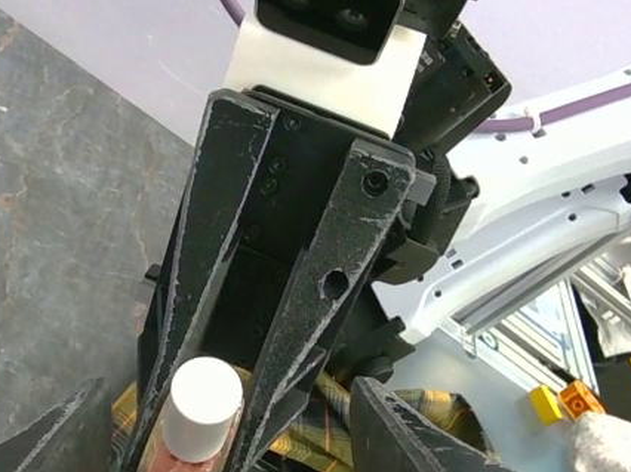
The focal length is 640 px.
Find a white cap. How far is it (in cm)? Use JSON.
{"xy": [205, 395], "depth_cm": 13.7}
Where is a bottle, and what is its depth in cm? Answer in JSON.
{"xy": [191, 434], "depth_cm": 14.2}
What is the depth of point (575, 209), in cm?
46.0
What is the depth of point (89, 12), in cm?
74.0
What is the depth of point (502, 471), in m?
0.090
